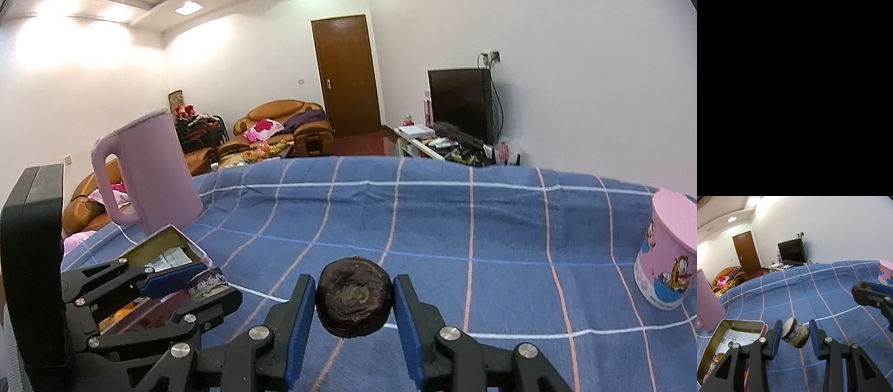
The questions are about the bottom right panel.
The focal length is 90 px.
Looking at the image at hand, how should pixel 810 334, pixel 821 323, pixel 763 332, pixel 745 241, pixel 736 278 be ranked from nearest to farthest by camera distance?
pixel 810 334
pixel 763 332
pixel 821 323
pixel 736 278
pixel 745 241

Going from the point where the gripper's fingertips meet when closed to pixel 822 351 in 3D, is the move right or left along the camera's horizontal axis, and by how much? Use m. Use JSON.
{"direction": "right", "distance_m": 0.022}

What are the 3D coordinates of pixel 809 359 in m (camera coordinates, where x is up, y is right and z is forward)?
(-0.109, 0.024, 0.124)

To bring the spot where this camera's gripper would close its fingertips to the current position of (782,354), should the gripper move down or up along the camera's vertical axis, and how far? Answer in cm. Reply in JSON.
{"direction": "down", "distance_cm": 6.8}

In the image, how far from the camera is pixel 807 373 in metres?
0.102

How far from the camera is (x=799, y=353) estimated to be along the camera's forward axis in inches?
5.42

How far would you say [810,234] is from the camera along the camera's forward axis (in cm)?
125.0

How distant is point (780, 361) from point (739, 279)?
3.239 metres

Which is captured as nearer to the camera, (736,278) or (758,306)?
(758,306)

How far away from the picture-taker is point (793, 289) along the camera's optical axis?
0.301m

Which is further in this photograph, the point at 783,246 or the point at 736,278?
the point at 736,278

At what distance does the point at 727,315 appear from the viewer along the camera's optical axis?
27.6 centimetres

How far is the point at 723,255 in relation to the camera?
276.3 cm

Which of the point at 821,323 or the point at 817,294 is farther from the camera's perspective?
the point at 817,294

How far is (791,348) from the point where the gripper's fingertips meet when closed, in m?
0.063

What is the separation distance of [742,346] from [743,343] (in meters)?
0.138

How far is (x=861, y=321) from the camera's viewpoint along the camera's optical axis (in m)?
0.159

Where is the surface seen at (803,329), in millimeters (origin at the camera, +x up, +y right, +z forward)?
(-44, 10, 106)

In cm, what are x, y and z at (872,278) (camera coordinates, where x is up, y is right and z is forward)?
(7.5, 33.5, 28.9)

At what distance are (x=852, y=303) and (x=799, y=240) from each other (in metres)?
1.443

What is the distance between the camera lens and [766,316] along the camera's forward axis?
236mm

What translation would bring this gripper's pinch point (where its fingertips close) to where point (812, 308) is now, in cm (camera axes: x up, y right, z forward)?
(0.5, 4.3, 10.2)

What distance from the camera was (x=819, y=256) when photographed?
1.365m

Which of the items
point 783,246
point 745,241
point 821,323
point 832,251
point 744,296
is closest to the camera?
point 821,323

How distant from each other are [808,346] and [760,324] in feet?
0.354

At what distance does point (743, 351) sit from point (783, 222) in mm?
2243

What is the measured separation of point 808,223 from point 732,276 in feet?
9.546
